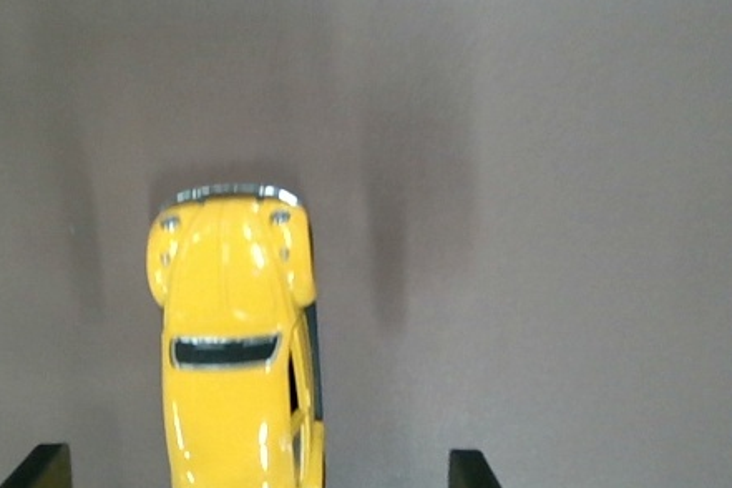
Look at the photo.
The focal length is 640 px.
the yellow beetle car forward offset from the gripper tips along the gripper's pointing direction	0.6 in
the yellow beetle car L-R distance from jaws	0.4 in to the left
